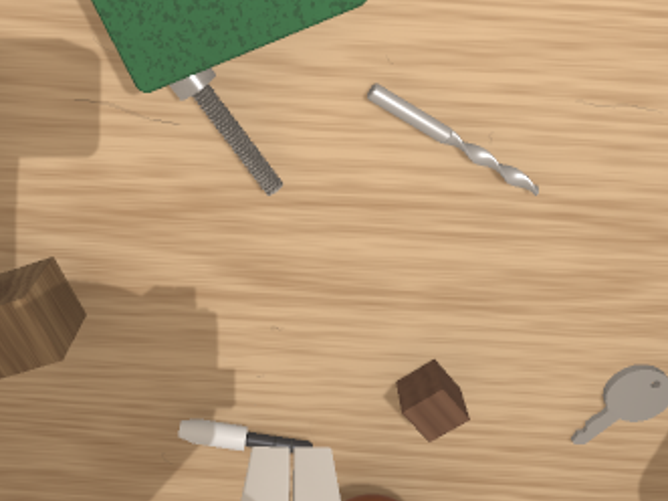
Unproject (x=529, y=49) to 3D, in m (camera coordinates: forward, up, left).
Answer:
(0.228, 0.070, -0.067)

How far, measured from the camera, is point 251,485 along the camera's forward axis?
0.384ft

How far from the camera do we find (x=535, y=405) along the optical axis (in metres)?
0.31

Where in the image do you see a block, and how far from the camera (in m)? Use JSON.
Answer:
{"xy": [23, 320], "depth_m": 0.241}

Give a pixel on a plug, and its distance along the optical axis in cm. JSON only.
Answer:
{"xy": [233, 435], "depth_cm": 29.9}

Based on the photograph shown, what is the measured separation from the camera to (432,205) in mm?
257

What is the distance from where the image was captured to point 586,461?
0.32m

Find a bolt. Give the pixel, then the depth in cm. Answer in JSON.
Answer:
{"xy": [229, 128], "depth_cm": 22.8}

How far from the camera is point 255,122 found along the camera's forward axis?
0.778 feet

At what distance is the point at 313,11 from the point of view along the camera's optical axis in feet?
0.59

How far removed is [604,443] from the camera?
31.9 centimetres

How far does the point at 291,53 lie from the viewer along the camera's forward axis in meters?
0.23

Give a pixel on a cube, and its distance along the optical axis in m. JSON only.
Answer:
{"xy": [432, 401], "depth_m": 0.277}
